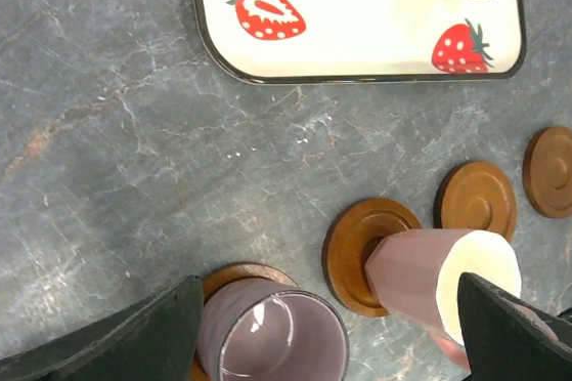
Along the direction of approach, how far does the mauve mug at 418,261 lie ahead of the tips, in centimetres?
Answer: Roughly 10 centimetres.
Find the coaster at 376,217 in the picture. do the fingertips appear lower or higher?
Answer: Lower.
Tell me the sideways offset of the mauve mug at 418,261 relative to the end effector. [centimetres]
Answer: 6 centimetres to the right.
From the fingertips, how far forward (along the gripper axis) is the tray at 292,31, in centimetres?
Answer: Roughly 28 centimetres.
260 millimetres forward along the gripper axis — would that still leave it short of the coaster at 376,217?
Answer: No.
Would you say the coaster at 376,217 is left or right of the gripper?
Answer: Right.
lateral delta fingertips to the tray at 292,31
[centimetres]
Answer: 3 centimetres to the left.
